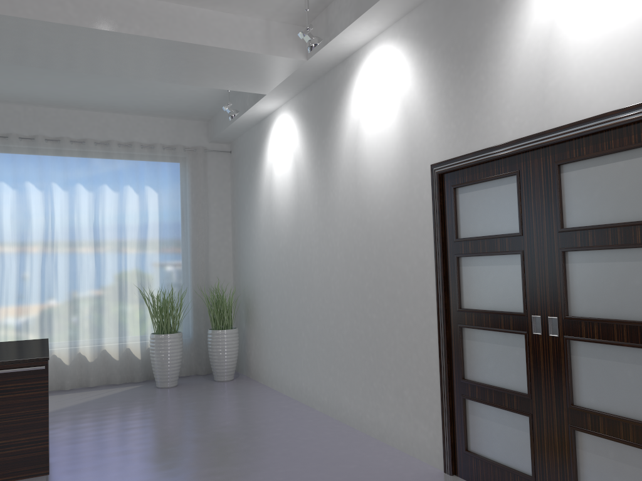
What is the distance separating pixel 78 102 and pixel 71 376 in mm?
3338

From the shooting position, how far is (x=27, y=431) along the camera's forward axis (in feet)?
11.8

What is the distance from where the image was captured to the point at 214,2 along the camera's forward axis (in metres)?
4.39

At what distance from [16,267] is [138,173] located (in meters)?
1.84

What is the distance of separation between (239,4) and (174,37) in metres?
0.58

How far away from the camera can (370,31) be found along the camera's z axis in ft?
14.1

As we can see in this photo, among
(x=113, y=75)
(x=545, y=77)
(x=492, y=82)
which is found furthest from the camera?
(x=113, y=75)

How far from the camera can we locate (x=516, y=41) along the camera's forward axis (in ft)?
10.2

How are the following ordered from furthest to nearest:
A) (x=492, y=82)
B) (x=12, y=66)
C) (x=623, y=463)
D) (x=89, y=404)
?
1. (x=89, y=404)
2. (x=12, y=66)
3. (x=492, y=82)
4. (x=623, y=463)

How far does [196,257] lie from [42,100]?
8.75 ft

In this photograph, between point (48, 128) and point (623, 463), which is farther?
point (48, 128)

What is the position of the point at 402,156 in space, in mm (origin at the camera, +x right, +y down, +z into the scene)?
(603, -617, 4098)

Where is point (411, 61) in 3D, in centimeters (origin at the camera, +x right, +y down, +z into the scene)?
(65, -128, 399)

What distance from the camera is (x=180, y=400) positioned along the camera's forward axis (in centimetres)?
604

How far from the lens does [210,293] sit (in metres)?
6.95

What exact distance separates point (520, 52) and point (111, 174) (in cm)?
555

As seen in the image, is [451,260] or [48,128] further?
[48,128]

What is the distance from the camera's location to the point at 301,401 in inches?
226

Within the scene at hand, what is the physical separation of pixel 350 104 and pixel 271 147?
188cm

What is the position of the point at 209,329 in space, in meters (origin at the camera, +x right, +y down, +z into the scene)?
(-1.44, 1.14, 7.16)

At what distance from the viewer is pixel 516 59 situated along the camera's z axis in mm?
3101

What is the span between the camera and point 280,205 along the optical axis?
6.23 m

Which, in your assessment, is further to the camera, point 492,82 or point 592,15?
point 492,82
